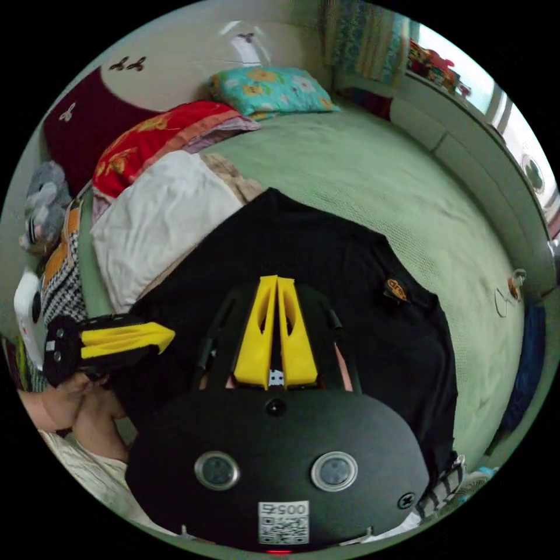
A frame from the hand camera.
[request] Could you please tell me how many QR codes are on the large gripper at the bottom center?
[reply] One QR code
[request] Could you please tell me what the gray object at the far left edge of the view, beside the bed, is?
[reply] It appears to be a gray plush toy.
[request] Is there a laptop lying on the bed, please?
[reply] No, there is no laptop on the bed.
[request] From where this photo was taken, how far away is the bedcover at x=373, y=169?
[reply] 13.7in
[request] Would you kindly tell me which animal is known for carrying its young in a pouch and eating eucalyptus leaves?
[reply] The koala carries its young in a pouch and eats eucalyptus leaves.
